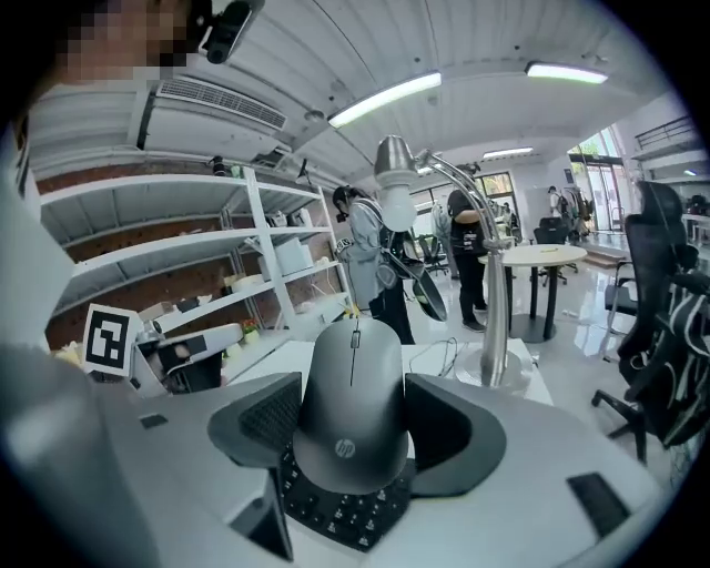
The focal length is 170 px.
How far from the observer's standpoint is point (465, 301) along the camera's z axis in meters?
1.658

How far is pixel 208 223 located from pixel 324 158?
2.345 m

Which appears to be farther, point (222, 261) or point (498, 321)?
point (222, 261)

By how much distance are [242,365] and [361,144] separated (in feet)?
11.401

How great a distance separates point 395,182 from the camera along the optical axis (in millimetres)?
189

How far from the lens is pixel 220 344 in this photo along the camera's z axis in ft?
0.550

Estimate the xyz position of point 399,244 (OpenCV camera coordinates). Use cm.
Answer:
(29.9, -29.7, 101.5)

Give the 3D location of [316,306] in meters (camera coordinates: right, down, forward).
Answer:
(-0.387, 0.163, 1.802)

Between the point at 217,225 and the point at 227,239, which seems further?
the point at 217,225

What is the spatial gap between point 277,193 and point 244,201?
0.339 m

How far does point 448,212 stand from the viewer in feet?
4.634

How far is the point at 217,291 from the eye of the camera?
4.512ft

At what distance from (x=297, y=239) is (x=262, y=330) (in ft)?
3.184

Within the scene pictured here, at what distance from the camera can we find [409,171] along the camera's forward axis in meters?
0.174

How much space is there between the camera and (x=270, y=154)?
1.650m

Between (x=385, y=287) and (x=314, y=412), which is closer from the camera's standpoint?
(x=314, y=412)

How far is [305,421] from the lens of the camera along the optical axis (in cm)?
8.3

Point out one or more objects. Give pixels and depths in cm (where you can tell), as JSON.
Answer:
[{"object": "mouse", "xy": [353, 387], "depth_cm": 8.5}, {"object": "black keyboard", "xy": [338, 521]}]
